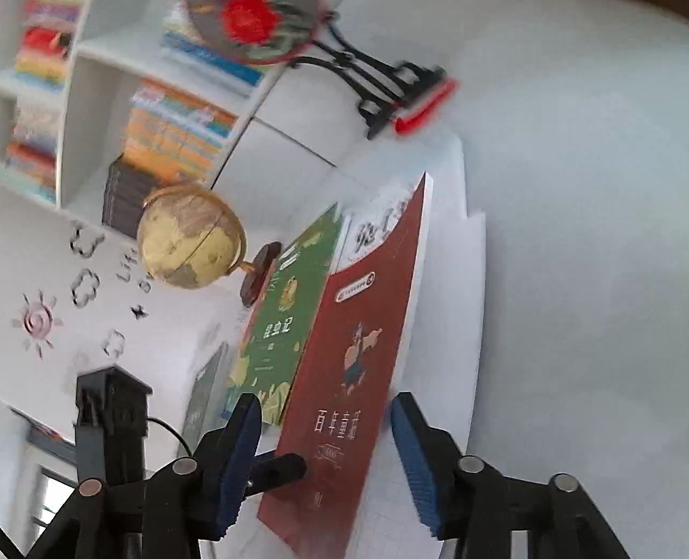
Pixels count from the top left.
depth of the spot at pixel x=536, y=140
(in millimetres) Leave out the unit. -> 186
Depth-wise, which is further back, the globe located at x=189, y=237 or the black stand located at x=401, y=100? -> globe
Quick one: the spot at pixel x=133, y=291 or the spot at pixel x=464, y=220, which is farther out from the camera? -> spot at pixel x=133, y=291
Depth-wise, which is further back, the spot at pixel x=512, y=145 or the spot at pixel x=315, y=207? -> spot at pixel x=315, y=207
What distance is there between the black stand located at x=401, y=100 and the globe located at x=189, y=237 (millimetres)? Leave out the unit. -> 379
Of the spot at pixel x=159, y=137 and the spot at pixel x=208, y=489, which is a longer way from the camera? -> spot at pixel x=159, y=137
